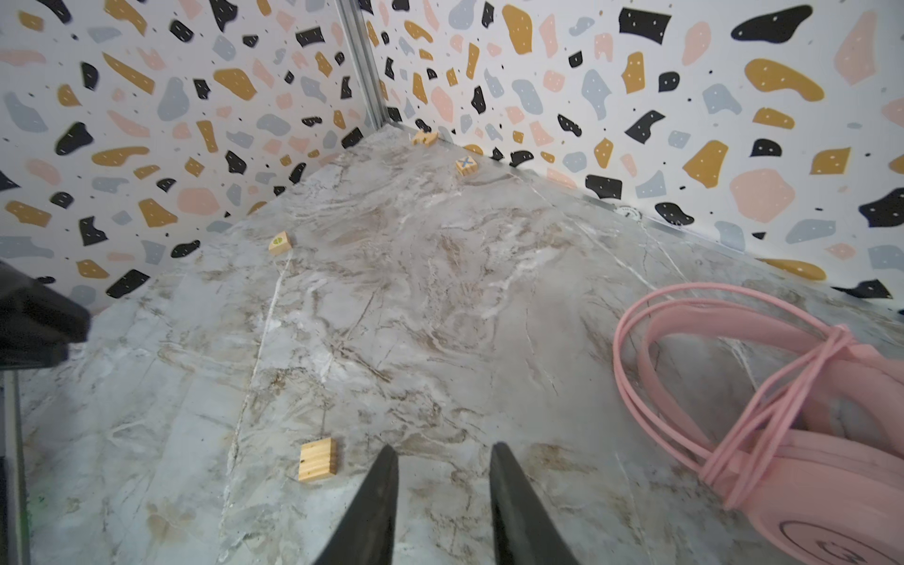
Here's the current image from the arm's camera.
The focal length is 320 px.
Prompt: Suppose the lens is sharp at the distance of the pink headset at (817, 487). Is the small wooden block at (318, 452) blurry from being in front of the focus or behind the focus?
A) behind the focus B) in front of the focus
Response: A) behind the focus

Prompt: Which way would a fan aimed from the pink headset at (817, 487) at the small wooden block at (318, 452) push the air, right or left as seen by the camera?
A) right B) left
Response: B) left

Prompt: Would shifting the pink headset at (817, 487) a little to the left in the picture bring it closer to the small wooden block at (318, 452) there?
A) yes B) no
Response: A) yes

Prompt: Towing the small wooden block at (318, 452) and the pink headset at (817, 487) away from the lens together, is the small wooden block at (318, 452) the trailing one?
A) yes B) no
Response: B) no

